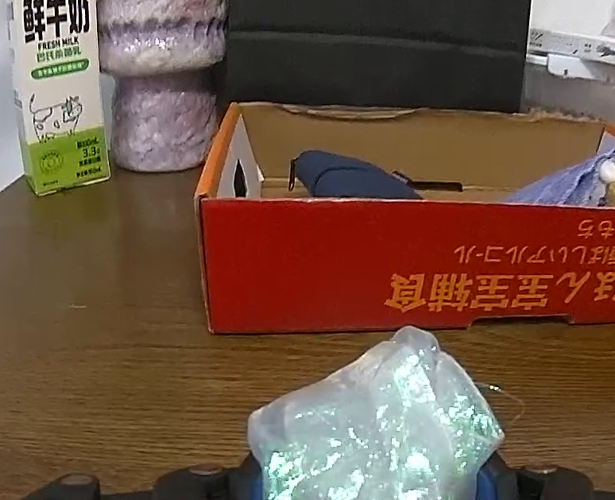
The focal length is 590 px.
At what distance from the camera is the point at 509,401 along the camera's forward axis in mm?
245

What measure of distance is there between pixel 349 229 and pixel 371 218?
1.1 centimetres

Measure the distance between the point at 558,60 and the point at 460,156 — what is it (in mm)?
126

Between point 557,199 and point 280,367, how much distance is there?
0.171m

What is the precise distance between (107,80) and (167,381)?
0.386 metres

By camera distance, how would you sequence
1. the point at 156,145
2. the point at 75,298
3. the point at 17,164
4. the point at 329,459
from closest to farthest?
the point at 329,459
the point at 75,298
the point at 156,145
the point at 17,164

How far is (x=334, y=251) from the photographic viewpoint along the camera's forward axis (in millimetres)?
271

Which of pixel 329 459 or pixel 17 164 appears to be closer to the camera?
pixel 329 459

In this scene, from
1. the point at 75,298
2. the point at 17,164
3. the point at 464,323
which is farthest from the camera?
the point at 17,164

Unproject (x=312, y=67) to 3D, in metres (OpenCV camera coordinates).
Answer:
(0.002, -0.156, 0.492)

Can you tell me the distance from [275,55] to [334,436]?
0.423 meters

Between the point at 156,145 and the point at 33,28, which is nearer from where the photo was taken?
the point at 33,28

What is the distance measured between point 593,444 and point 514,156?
1.067 ft

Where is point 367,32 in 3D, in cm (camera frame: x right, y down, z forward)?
(4.7, -18.5, 47.9)

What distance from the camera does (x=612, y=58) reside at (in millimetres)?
445

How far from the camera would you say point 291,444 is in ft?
0.390

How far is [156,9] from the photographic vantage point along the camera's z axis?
1.515 ft

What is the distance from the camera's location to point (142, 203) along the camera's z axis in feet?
1.525

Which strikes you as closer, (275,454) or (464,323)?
(275,454)

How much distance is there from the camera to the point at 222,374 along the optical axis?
0.867ft

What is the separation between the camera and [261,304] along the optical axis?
284mm

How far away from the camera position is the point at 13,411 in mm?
237

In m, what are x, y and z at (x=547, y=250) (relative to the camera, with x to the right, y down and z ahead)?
(0.118, -0.001, 0.276)
